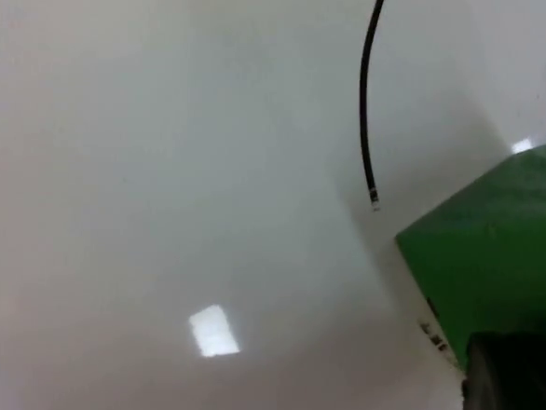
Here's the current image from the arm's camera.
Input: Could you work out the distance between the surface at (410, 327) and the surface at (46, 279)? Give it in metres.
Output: 0.086
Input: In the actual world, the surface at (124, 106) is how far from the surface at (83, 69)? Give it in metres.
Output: 0.011
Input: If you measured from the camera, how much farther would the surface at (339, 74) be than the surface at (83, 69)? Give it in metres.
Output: 0.024
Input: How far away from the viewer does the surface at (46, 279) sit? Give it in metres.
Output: 0.114
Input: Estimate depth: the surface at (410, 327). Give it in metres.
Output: 0.143
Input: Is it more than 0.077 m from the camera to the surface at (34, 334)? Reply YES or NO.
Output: YES
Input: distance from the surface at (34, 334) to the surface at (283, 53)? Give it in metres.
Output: 0.085
